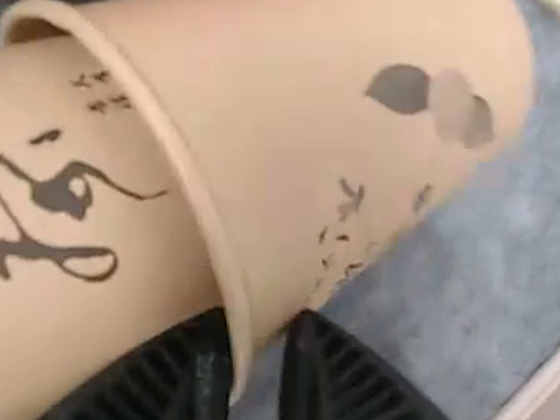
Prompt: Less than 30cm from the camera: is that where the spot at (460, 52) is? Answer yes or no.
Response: Yes

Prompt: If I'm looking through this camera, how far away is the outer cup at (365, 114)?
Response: The estimated depth of the outer cup at (365, 114) from the camera is 14.0cm.

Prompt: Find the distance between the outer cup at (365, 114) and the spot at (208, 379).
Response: The estimated distance from the spot at (208, 379) to the outer cup at (365, 114) is 5.7cm.

